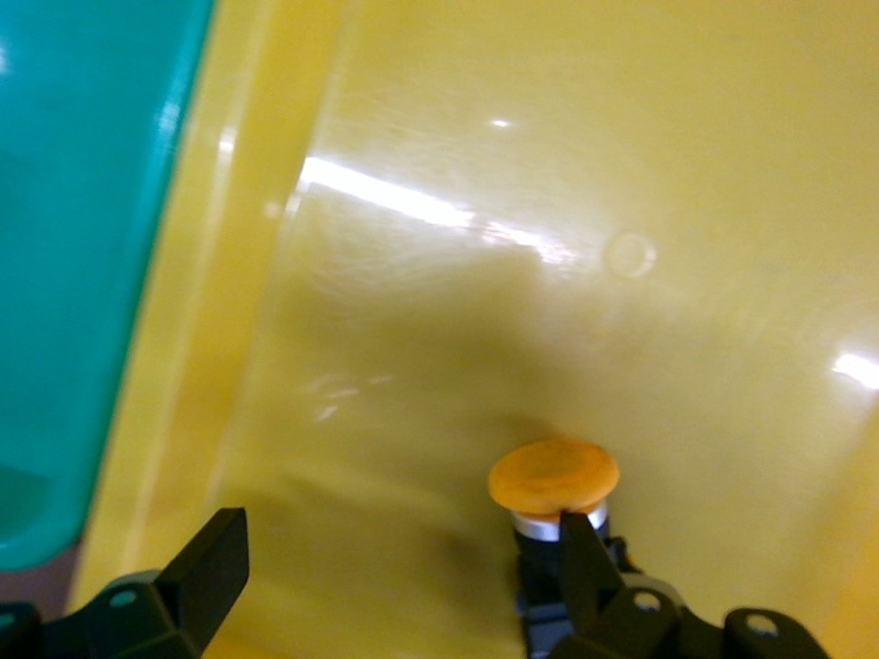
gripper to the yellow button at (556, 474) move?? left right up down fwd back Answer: right: 4.5cm; up: 1.8cm; back: 0.4cm
